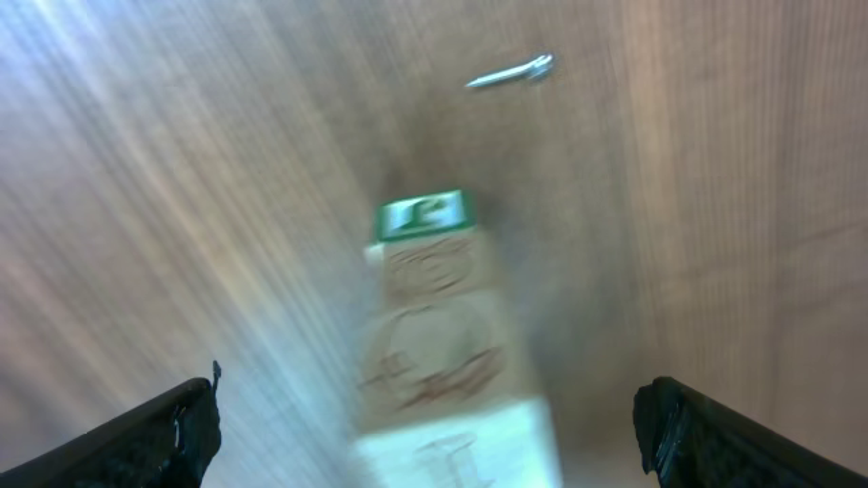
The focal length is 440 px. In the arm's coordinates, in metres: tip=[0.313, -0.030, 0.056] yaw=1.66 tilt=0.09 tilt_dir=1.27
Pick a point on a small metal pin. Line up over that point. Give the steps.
Small metal pin: pixel (537, 67)
Where the gripper would land: (415, 245)
Error right in the picture ≈ 0.037 m
Error up in the picture ≈ 0.061 m
Picture right, in the arm's axes = (cos(yaw), sin(yaw)) = (cos(1.66), sin(1.66)) = (-0.089, 0.996)
Picture up, in the arm's axes = (-sin(yaw), cos(yaw)) = (-0.996, -0.089)
Move = error right · picture right + error up · picture up = 0.037 · (-0.089, 0.996) + 0.061 · (-0.996, -0.089) = (-0.064, 0.031) m
New position = tip + move = (0.313, -0.030) + (-0.064, 0.031) = (0.249, 0.001) m
Distance to move = √((-0.064)² + 0.031²) = 0.071 m
Lined up to begin with (within 0.02 m)? 0.071 ≥ 0.02, so no
